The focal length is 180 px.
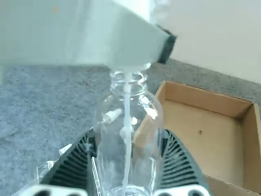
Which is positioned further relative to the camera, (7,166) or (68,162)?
(7,166)

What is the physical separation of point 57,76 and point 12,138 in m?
0.169

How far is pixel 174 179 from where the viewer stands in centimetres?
8.1

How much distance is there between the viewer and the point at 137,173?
4.50 inches

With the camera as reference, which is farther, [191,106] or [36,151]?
[191,106]

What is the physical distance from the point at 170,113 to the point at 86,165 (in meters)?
0.247

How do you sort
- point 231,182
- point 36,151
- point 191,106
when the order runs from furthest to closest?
point 191,106 > point 36,151 > point 231,182

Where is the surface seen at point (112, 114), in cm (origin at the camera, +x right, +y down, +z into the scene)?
(-1.2, 0.9, 10.0)

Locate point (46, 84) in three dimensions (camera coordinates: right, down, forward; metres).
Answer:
(-0.181, -0.028, 0.378)

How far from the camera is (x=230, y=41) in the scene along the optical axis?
39.3 cm

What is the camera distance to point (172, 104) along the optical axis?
341mm

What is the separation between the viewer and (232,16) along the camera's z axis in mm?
369

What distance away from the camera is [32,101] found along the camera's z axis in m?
0.339

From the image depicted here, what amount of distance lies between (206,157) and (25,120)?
0.287 metres

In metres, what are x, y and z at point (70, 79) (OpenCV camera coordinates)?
(-0.139, -0.039, 0.395)

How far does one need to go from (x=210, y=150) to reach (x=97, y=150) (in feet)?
0.701

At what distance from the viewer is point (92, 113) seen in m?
0.318

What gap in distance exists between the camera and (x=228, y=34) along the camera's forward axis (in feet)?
1.275

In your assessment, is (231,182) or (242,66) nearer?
(231,182)

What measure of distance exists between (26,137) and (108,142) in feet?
0.752

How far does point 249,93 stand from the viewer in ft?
1.213

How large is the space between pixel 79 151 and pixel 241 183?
0.746ft

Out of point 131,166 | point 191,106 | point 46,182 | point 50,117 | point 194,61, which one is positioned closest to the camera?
point 46,182
